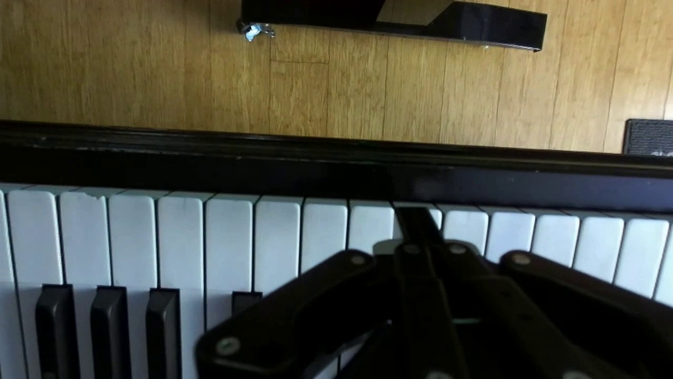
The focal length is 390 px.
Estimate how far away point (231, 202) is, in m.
0.19
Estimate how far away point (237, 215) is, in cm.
19.0
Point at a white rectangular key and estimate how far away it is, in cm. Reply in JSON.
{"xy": [179, 206], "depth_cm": 18.9}
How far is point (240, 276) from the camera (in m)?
0.20
